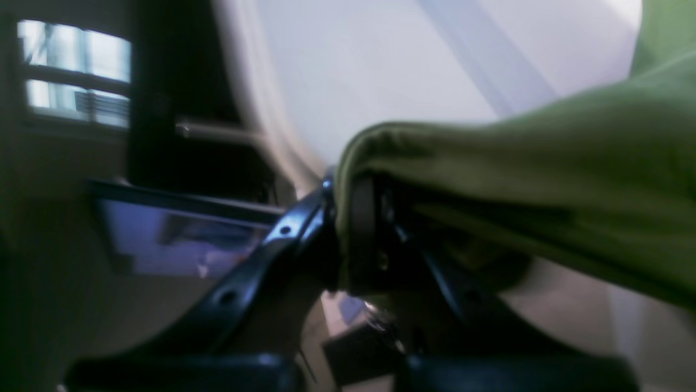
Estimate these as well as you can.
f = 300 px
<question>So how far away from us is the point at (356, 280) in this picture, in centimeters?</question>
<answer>Depth: 9.5 centimeters.</answer>
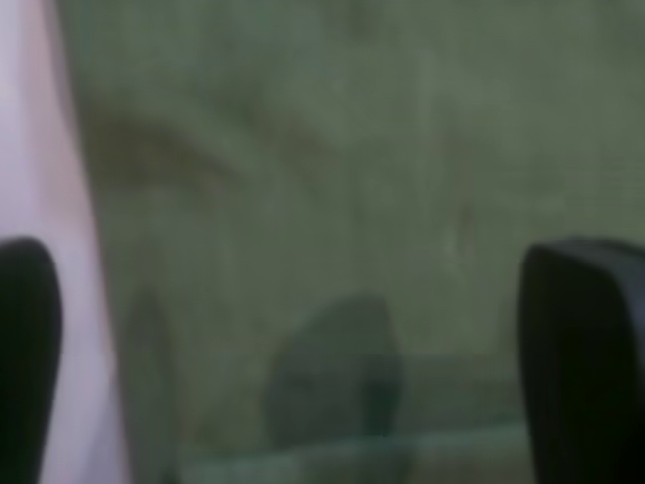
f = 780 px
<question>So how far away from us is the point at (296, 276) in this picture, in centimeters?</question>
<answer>Depth: 16.1 centimeters.</answer>
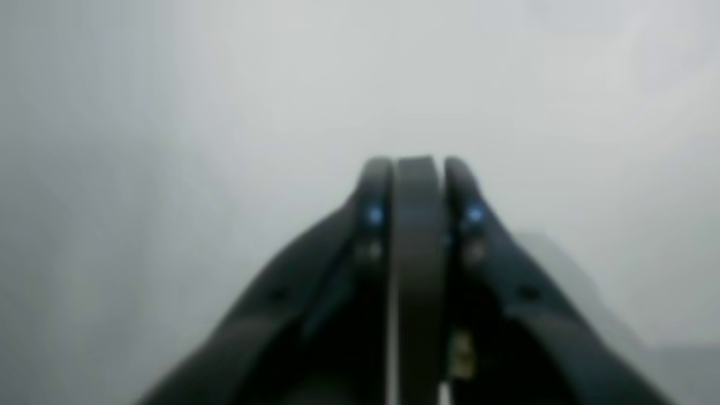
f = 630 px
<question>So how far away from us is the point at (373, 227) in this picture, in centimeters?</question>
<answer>Depth: 9.7 centimeters.</answer>
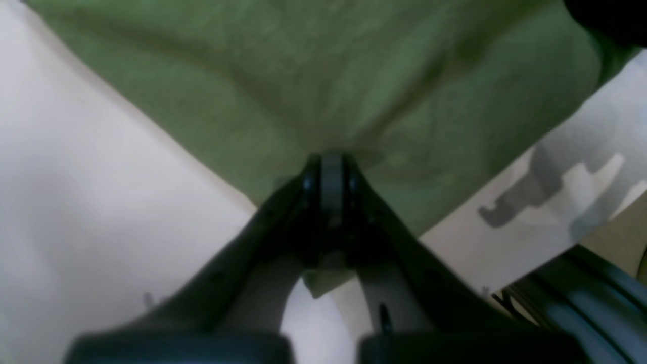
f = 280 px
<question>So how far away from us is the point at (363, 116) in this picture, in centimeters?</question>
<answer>Depth: 12.3 centimeters.</answer>
